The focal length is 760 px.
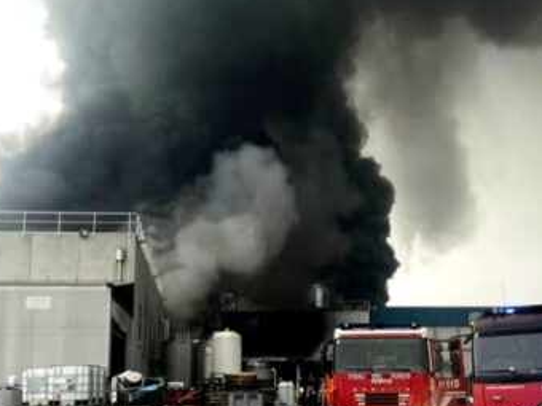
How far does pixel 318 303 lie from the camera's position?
48886mm

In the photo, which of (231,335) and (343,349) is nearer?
(343,349)

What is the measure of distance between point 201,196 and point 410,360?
30.5 m

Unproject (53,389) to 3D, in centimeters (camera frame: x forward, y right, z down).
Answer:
(2012, -566, 487)

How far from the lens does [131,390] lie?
77.5 ft

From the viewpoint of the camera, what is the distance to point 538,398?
9603mm

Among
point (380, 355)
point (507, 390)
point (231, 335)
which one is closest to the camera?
point (507, 390)

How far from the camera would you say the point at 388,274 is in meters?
55.4

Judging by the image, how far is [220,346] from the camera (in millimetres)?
34276

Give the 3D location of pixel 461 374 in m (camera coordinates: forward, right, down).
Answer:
(14.22, 3.60, 3.25)

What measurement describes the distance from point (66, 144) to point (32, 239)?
1963 cm

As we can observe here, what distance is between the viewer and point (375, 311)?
5493 centimetres

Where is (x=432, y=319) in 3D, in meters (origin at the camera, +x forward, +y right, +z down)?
(61.67, 13.21, 9.50)

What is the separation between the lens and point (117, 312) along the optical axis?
27725 mm

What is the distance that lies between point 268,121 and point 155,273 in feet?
49.6

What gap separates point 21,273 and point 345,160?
98.3 ft

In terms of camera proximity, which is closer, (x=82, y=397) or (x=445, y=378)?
(x=445, y=378)

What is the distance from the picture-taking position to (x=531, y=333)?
10.4m

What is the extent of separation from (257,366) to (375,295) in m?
15.2

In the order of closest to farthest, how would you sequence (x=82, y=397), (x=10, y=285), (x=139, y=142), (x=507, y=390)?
(x=507, y=390) → (x=82, y=397) → (x=10, y=285) → (x=139, y=142)

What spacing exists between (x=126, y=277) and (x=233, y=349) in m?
8.43

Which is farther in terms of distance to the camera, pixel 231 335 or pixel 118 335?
pixel 231 335

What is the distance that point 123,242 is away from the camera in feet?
92.0
